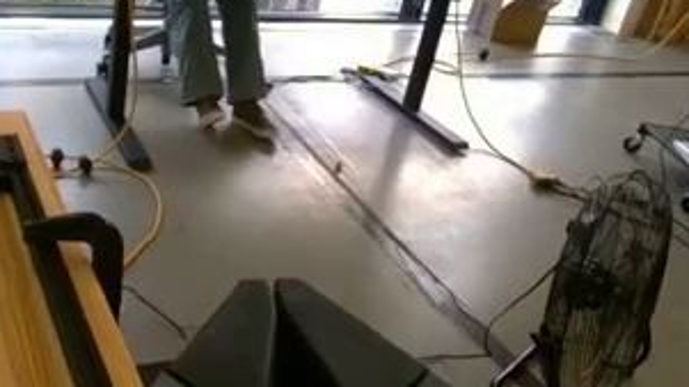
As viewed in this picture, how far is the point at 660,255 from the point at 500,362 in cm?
46.3

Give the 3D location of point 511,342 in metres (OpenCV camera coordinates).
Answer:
(0.436, 0.399, 2.108)

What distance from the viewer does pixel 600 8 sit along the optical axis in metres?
5.497

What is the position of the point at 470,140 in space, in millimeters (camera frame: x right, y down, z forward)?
(521, -227, 3316)

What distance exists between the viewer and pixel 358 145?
303.5cm

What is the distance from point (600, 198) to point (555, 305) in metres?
0.276

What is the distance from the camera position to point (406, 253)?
2.397 meters

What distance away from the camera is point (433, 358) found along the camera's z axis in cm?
197.2

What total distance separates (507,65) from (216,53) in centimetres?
208.4

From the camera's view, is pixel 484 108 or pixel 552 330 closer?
pixel 552 330

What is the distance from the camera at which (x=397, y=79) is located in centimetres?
370.4

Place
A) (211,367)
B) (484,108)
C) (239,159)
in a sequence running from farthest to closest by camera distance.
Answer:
(484,108) > (239,159) > (211,367)

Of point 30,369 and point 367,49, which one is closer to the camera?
point 30,369

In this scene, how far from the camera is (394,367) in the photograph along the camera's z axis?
7.8 centimetres

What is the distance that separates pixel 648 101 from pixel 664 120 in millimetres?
254

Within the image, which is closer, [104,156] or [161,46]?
[104,156]

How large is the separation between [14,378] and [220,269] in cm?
162.9

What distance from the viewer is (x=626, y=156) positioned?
11.501 ft

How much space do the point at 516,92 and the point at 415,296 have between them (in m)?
2.049

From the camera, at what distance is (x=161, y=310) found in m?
1.872

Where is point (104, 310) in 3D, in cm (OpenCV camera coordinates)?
(-18.2, 8.9, 54.2)

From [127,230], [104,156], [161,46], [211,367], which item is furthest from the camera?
[161,46]

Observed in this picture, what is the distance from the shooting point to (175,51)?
9.141ft
